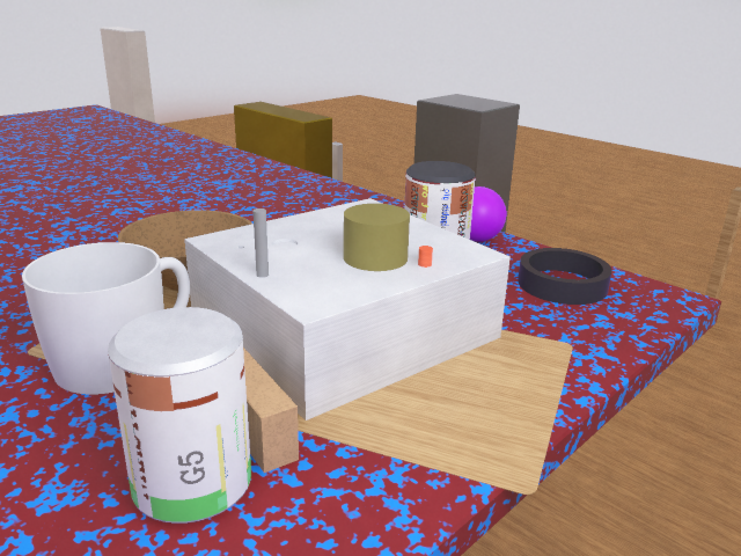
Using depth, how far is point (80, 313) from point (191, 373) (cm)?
16.8
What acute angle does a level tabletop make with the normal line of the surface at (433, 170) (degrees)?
89
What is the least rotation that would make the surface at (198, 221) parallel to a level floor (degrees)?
61
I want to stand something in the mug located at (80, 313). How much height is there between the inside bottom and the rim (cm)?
8.3
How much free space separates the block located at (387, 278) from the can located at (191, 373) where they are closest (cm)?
5.8
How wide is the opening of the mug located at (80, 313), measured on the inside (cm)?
9.4
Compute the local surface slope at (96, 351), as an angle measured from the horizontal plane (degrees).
85
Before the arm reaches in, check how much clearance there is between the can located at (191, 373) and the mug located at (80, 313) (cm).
8.5
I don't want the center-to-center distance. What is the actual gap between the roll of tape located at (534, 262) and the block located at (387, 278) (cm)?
9.4
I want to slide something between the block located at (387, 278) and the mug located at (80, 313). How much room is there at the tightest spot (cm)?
1.0
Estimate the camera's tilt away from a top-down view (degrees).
65
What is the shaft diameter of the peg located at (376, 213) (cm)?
5.4
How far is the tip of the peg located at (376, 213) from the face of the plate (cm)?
4.0
